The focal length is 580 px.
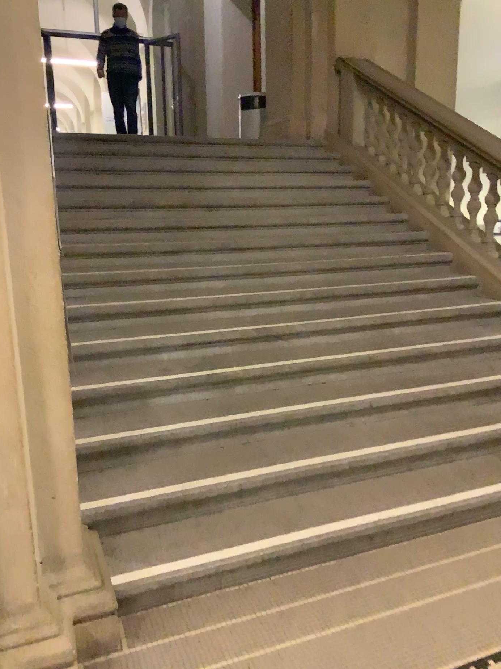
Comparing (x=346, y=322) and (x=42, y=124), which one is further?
(x=346, y=322)

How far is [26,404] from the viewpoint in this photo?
1.77 m

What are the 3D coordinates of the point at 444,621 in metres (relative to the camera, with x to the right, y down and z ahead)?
(0.72, 1.06, 2.16)

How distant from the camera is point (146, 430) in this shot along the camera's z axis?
287 cm

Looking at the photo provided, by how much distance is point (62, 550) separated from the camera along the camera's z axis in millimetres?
1978

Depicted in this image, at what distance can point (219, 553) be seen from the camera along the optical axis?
233cm

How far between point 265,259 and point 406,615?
2.78 m

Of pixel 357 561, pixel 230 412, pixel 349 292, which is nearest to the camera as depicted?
pixel 357 561

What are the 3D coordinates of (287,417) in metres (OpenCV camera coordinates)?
(0.20, 0.44, 3.07)

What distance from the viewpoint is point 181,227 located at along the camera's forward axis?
454 centimetres

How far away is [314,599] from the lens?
2279 mm

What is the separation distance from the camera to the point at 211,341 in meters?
3.51

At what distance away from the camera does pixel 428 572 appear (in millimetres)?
2450

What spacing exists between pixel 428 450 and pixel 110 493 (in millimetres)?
1653

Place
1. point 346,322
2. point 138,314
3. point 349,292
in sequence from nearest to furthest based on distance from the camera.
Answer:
point 138,314 → point 346,322 → point 349,292

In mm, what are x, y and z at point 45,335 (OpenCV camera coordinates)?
(-626, 4, 1764)

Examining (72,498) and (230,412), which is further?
(230,412)

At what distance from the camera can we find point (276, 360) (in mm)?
3438

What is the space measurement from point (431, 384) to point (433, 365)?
0.21 metres

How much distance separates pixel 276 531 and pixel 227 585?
0.30 metres

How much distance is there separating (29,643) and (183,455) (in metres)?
1.13

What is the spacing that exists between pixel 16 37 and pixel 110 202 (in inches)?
116

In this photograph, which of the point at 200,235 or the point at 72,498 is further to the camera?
the point at 200,235
